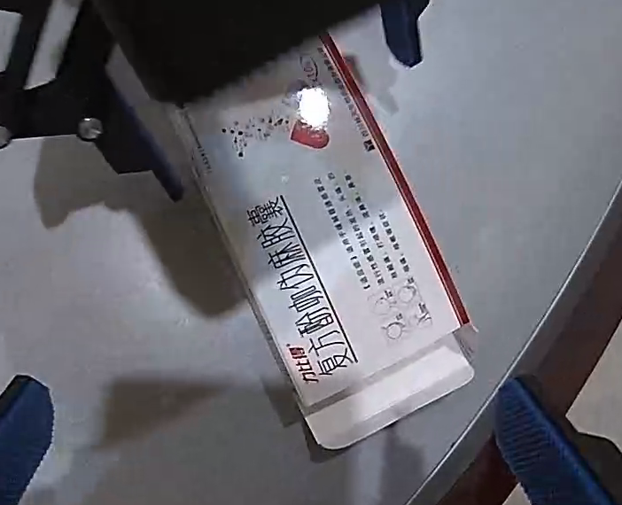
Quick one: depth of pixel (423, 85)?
Around 9.4 inches
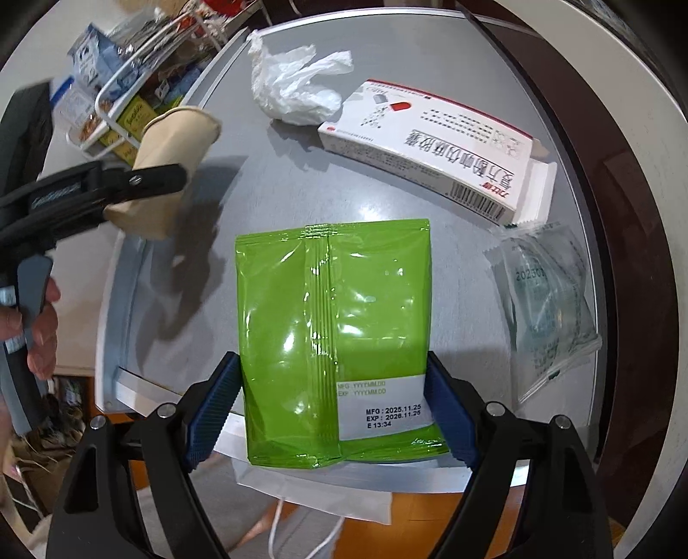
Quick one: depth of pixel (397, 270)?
Around 4.3 inches
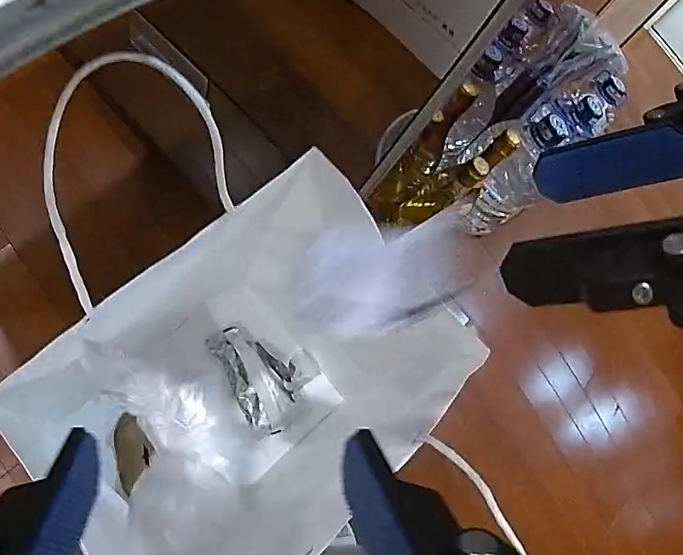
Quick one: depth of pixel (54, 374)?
Around 9.2 inches
